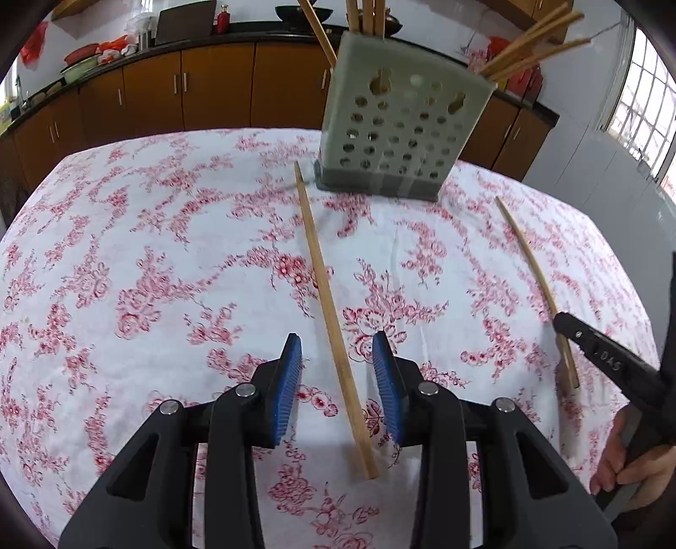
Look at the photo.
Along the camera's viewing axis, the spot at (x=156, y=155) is 8.8 in out.
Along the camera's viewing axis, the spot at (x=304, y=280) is 6.4 in out.
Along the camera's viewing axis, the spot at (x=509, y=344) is 6.3 in out.
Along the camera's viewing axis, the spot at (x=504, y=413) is 2.4 in out.
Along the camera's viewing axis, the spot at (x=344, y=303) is 6.2 in out.
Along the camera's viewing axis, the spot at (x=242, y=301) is 5.7 in out.
